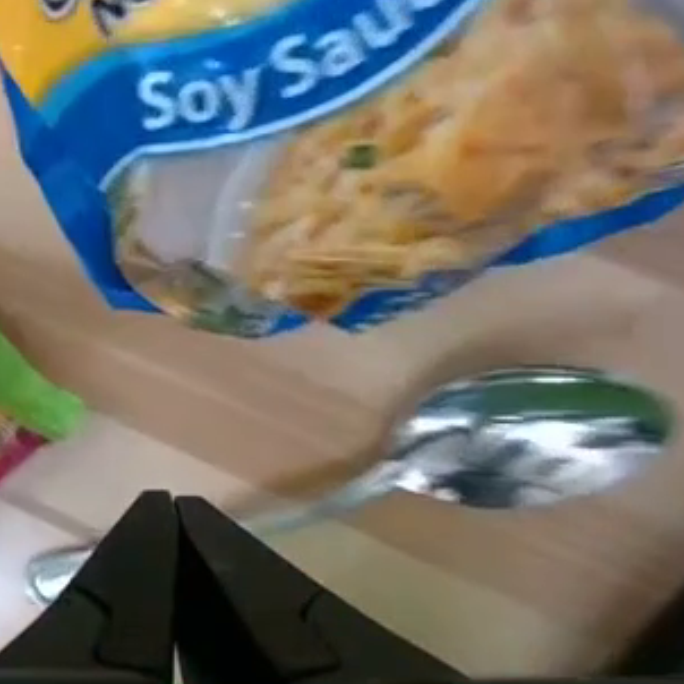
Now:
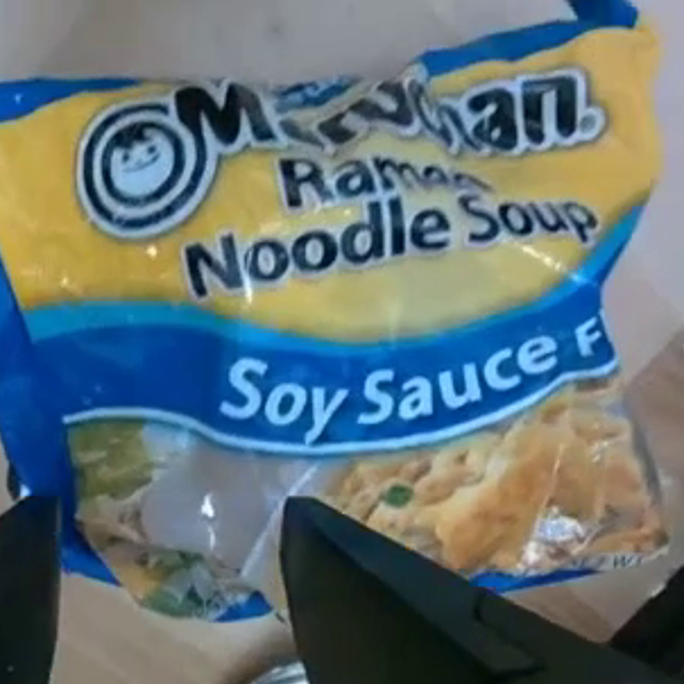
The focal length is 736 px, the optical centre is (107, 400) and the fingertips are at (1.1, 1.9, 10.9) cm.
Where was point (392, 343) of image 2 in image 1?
[285, 6]
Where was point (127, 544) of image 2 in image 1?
[160, 275]
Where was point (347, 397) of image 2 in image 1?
[261, 75]
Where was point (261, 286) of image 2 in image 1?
[142, 5]
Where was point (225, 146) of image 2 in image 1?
out of view
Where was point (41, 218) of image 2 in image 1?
[24, 31]
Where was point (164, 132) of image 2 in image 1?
out of view
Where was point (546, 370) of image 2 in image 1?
out of view
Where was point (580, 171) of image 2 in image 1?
out of view
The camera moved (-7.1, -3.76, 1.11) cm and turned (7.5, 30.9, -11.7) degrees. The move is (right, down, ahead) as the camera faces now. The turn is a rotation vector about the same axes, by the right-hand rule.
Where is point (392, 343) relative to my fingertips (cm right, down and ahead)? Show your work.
Same point in image 1: (285, 6)
Lens distortion: small
With the camera's turn undone = (285, 6) rotated by (-7.5, -30.9, 11.7) degrees = (-55, 127)
Shift in x = -55 - 392 = -447 px
Pixels from centre = -55 - 107 = -162 px
Depth = (focal length * move right - pixels from centre * move ahead) / shift = (736 * (-7.1) - (-162) * 1.11) / (-447) = (-5225.6 - (-179.82)) / (-447) = -5045.78 / (-447) = 11.3 cm
Right of the camera = (x - centre x) * depth / focal length = (392 - 107) * 11.3 / 736 = 4.4 cm
Down from the camera = (y - centre y) * depth / focal length = (343 - 400) * 11.3 / 736 = -0.9 cm
Offset = (right, down, depth) - fingertips = (4.4, -0.9, 11.3) - (1.1, 1.9, 10.9) = (3.3, -2.8, 0.4) cm
If I closed now, would that point be between the fingertips? no
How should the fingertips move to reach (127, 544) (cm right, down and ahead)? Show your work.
Same point in image 1: (160, 275)
Lens distortion: small
With the camera's turn undone = (160, 275) rotated by (-7.5, -30.9, 11.7) degrees = (-242, 337)
Shift in x = -242 - 127 = -369 px
Pixels from centre = -242 - 107 = -349 px
Depth = (focal length * move right - pixels from centre * move ahead) / shift = (736 * (-7.1) - (-349) * 1.11) / (-369) = (-5225.6 - (-387.39)) / (-369) = -4838.21 / (-369) = 13.1 cm
Right of the camera = (x - centre x) * depth / focal length = (127 - 107) * 13.1 / 736 = 0.4 cm
Down from the camera = (y - centre y) * depth / focal length = (544 - 400) * 13.1 / 736 = 2.6 cm
Offset = (right, down, depth) - fingertips = (0.4, 2.6, 13.1) - (1.1, 1.9, 10.9) = (-0.7, 0.7, 2.2) cm
If I closed now, would that point be between the fingertips? no
